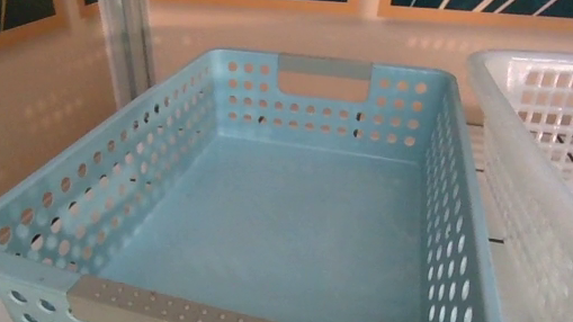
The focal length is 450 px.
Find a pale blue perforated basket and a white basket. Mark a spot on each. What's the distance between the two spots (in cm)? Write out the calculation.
Pale blue perforated basket: pixel (323, 217), depth ≈ 32.2 cm
White basket: pixel (558, 206), depth ≈ 16.5 cm
Gap in the image plane ≈ 6.6 cm
Depth gap = 32.2 - 16.5 = 15.7 cm
Total distance = √(gap in the image plane² + depth gap²) = √(6.6² + 15.7²) = 17.0 cm
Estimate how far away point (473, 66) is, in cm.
29.8
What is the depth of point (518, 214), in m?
0.256
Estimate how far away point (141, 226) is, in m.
0.308
